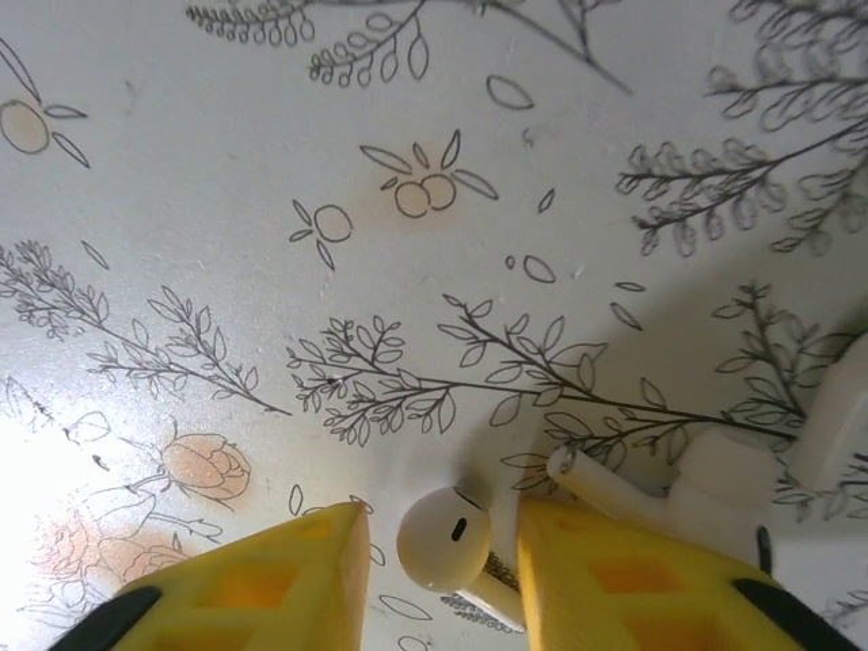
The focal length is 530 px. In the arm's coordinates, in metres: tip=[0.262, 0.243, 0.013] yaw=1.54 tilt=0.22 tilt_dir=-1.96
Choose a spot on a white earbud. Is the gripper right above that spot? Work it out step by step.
White earbud: at (444, 535)
Where the gripper would land: (444, 526)
Offset right in the picture ≈ 0.001 m
Offset up in the picture ≈ 0.004 m
Picture right, in the arm's axes = (cos(yaw), sin(yaw)) = (cos(1.54), sin(1.54)) = (0.031, 1.000)
Picture up, in the arm's axes = (-sin(yaw), cos(yaw)) = (-1.000, 0.031)
Move = offset right × picture right + offset up × picture up = 0.001 × (0.031, 1.000) + 0.004 × (-1.000, 0.031) = (-0.004, 0.001) m
New position = tip + move = (0.262, 0.243) + (-0.004, 0.001) = (0.258, 0.244) m
Length of the move = √((-0.004)² + 0.001²) = 0.004 m
Lined up (within 0.02 m)? 0.004 < 0.02, so yes
